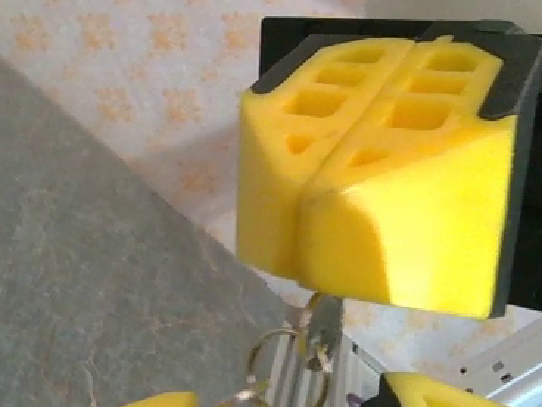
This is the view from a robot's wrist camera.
Judging by eye, the spot at (391, 301) is 8.6 centimetres from the camera.
In the depth comparison of the spot at (264, 241) and the spot at (53, 24), the closer one is the spot at (264, 241).
In this image, the depth of the spot at (416, 221) is roughly 8.4 centimetres.
The 3D distance between the spot at (224, 165) and the spot at (264, 241) comes to 67.5 centimetres.
From the viewpoint of this photo, the spot at (234, 295) is 69.3 centimetres away.
